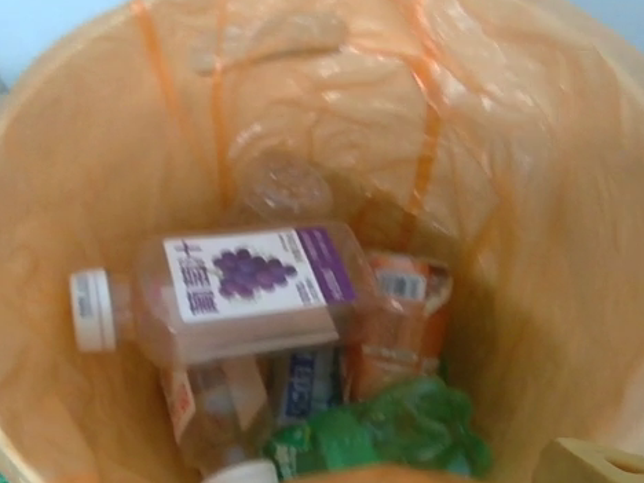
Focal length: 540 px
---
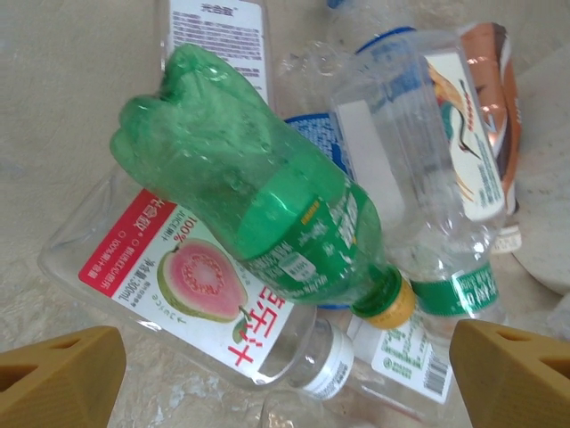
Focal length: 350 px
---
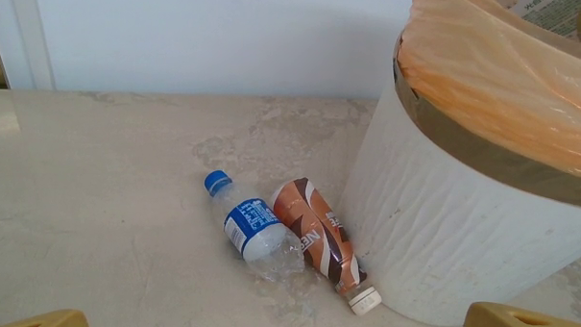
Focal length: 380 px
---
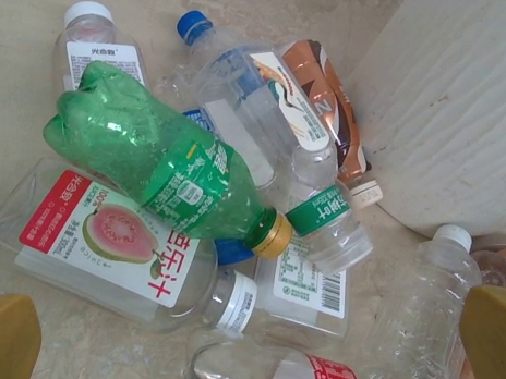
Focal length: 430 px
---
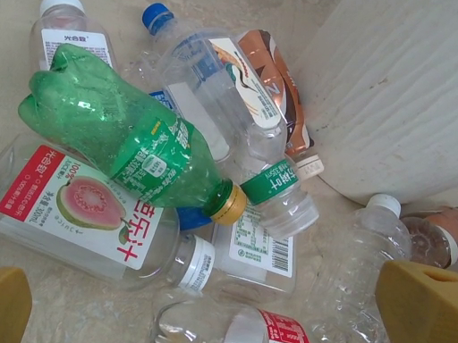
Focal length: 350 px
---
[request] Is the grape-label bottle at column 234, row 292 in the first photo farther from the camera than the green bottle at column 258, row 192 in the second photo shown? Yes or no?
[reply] yes
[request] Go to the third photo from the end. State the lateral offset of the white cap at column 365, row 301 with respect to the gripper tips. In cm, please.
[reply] right: 10
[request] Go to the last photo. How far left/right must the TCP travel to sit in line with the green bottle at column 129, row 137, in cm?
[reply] left: 4
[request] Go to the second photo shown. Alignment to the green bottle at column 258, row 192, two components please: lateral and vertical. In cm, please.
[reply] left: 1, up: 2
